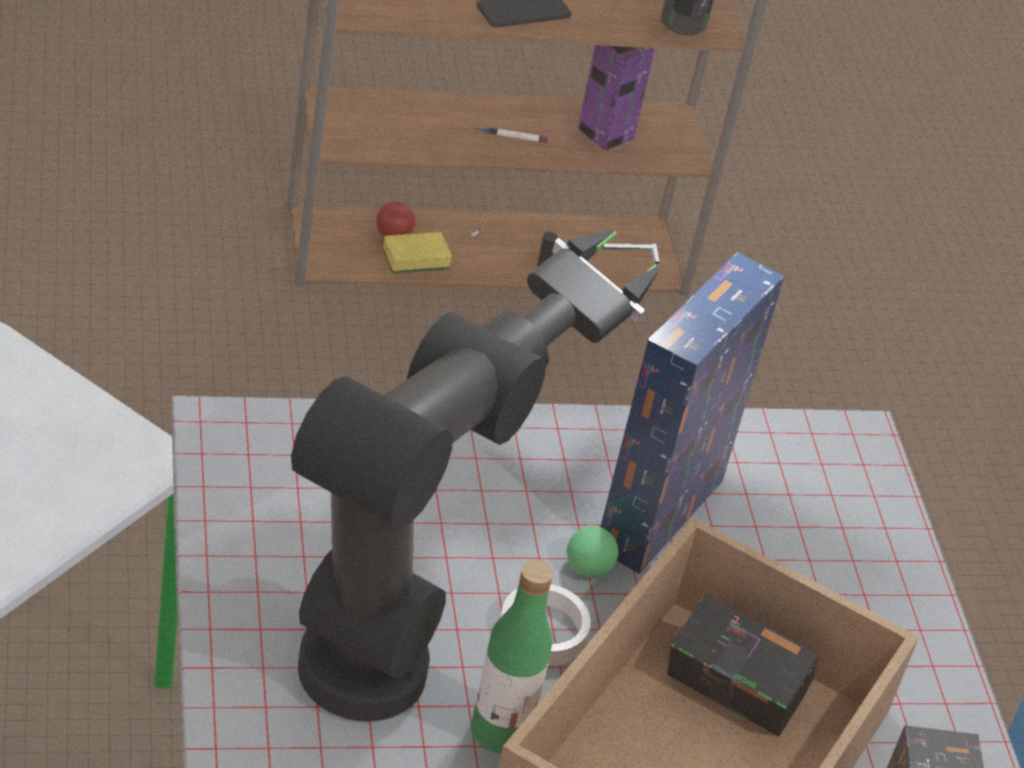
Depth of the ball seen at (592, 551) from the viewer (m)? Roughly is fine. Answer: 2.4 meters
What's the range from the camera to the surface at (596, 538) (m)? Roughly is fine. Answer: 2.4 meters
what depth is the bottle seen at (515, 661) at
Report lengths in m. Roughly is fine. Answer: 2.2 meters
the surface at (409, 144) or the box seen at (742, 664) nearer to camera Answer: the box seen at (742, 664)
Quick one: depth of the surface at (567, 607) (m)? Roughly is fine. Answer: 2.4 meters
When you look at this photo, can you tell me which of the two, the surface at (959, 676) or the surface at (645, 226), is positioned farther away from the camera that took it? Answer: the surface at (645, 226)
